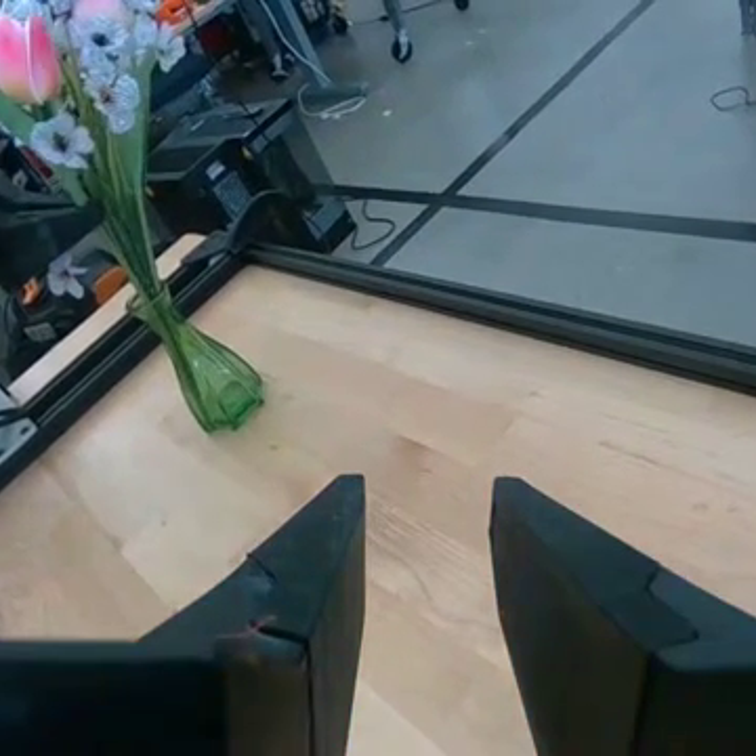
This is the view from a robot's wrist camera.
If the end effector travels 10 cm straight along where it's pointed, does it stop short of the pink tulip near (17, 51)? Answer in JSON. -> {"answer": true}
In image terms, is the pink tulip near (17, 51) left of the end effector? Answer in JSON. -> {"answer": true}
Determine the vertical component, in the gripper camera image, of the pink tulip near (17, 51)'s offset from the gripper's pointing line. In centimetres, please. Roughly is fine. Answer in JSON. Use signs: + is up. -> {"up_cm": 10}
